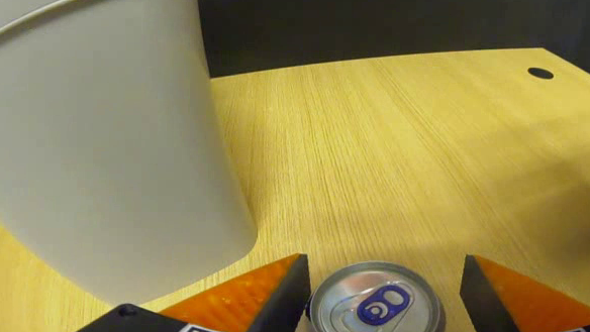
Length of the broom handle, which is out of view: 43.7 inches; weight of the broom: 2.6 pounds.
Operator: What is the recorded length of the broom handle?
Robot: The recorded length of the broom handle is 43.7 inches.
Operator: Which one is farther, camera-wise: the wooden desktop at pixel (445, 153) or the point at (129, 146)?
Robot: the wooden desktop at pixel (445, 153)
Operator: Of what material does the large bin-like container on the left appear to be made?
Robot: It appears to be made of plastic.
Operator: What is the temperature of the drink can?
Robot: The temperature of the can cannot be determined from the photo.
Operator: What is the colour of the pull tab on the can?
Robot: Blue or purple
